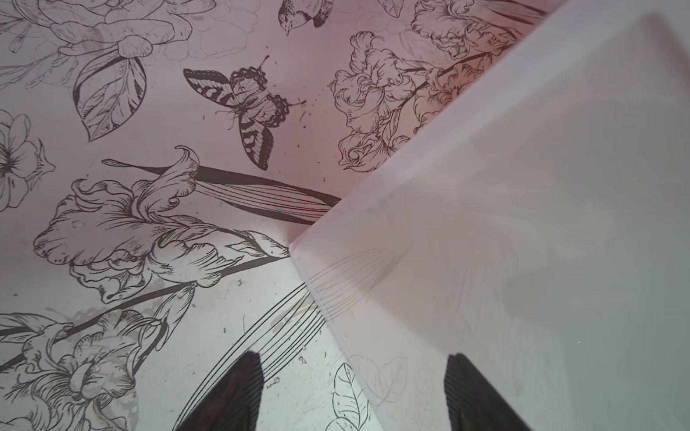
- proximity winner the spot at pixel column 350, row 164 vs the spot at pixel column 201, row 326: the spot at pixel column 201, row 326
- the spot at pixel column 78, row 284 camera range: 199 mm
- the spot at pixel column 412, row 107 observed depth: 274 mm
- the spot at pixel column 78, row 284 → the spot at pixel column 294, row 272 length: 136 mm
